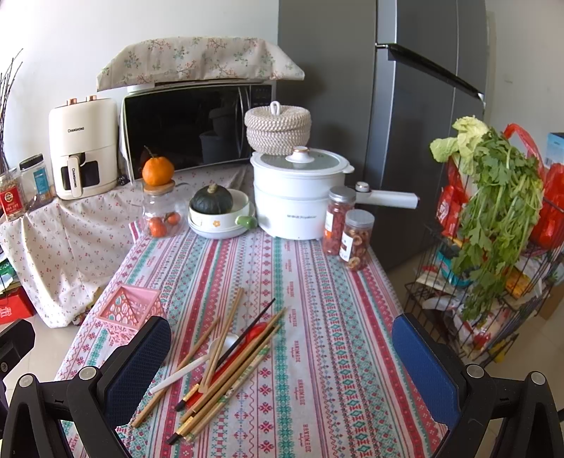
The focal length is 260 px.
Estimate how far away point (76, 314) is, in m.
0.620
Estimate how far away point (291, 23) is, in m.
0.796
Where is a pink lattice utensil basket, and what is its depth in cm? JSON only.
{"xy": [124, 314], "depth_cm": 33.4}
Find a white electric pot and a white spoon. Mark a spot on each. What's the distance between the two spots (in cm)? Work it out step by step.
White electric pot: pixel (292, 185), depth ≈ 54.5 cm
White spoon: pixel (230, 339), depth ≈ 38.0 cm
Offset across the image ≈ 29.0 cm
Depth offset = 54.5 - 38.0 = 16.5 cm
Total distance = √(offset across the image² + depth offset²) = √(29.0² + 16.5²) = 33.4 cm
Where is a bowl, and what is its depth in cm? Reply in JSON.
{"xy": [210, 223], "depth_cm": 59.1}
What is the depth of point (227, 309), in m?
0.445
